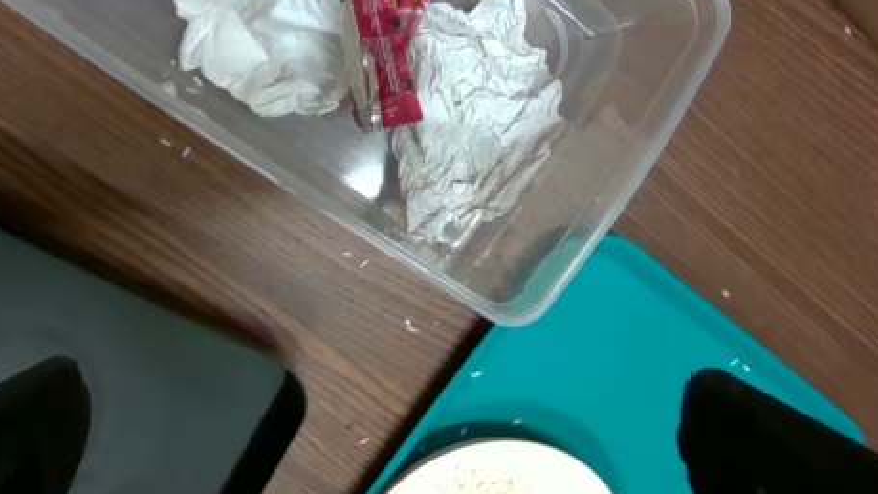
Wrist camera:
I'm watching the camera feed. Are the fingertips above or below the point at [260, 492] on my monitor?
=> above
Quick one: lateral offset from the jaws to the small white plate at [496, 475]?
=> 0.069 m right
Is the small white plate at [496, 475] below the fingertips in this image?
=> yes
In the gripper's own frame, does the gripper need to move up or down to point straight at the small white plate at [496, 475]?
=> down
